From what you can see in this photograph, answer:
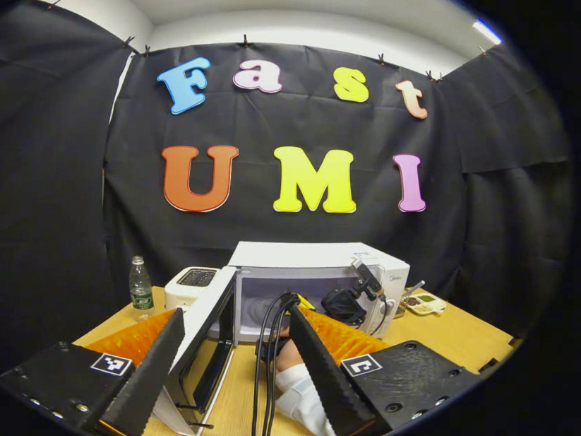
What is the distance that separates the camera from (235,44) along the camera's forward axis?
75.3cm

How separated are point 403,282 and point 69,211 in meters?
0.99

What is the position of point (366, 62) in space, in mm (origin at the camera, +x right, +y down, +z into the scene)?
(458, -896, 872)

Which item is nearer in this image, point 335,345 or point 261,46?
point 335,345

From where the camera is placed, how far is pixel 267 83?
804 mm

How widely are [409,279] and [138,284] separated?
40.19 inches

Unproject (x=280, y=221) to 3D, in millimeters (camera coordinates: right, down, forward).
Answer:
(-35, 15, 817)

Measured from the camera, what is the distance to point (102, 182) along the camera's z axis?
2.041ft

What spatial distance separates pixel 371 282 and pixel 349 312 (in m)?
0.08

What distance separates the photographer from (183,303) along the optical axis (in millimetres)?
395

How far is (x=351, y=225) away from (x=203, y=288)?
24.10 inches

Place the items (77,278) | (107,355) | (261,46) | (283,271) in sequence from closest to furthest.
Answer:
1. (107,355)
2. (283,271)
3. (77,278)
4. (261,46)

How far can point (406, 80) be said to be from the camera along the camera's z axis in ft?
2.96

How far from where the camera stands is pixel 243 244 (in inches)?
23.37

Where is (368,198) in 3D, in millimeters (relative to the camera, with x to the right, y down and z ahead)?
(316, -82, 864)

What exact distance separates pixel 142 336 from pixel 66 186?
770 millimetres

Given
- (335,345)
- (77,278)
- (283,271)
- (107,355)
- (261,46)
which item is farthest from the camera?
(261,46)

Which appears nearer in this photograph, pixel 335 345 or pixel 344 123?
pixel 335 345

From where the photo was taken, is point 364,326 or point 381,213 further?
point 381,213

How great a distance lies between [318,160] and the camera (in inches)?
33.14

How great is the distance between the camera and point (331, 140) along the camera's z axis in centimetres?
85.1

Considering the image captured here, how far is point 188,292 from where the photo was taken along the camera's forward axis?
0.41 m

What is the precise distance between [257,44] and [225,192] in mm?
855
